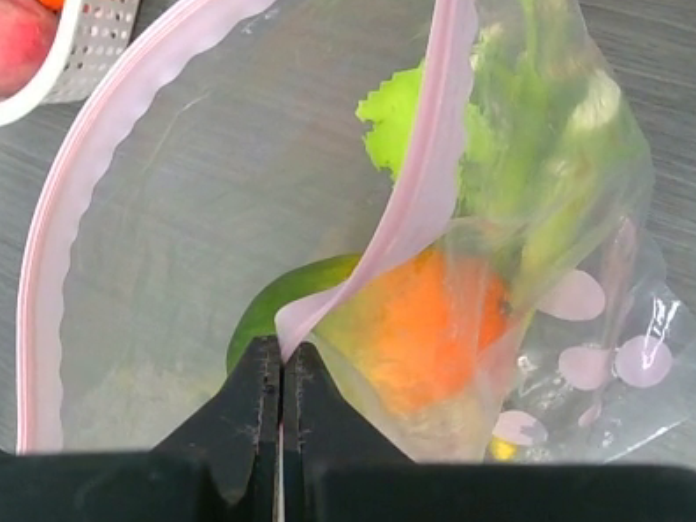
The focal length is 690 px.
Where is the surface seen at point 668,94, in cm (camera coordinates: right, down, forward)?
(16.0, -8.3, 35.6)

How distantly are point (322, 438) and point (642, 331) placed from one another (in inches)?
12.67

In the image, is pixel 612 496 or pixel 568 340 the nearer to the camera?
pixel 612 496

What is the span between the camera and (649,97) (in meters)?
0.359

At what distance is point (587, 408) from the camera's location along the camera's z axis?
382 millimetres

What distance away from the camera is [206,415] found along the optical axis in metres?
0.096

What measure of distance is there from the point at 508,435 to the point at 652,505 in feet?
1.225

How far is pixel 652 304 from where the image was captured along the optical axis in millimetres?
366

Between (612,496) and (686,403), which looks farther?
(686,403)

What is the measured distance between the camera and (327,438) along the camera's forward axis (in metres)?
0.089

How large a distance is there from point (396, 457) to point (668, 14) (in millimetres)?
341

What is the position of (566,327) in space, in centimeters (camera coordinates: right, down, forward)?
(11.4, 3.5, 37.0)

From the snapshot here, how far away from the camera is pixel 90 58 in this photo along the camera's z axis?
1.338ft

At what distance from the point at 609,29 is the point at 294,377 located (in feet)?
1.035

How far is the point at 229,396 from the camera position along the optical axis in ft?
0.340

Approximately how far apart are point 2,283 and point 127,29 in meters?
0.219

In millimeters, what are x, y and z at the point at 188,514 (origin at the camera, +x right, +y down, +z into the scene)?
(-9, 14, 38)

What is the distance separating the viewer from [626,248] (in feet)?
1.183

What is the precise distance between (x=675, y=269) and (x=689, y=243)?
0.015 metres

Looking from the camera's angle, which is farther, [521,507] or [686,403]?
[686,403]

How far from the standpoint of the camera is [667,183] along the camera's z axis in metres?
0.359
